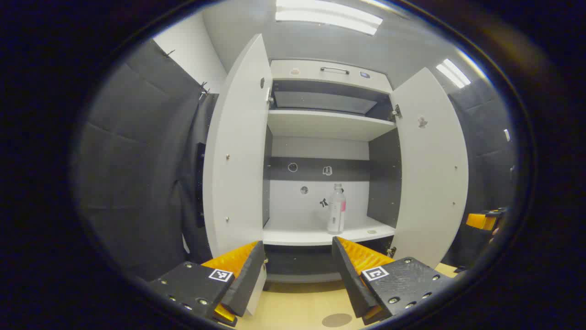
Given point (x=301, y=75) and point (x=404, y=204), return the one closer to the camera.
point (x=404, y=204)
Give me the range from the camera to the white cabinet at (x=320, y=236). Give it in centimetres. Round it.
45
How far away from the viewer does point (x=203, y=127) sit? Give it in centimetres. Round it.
93
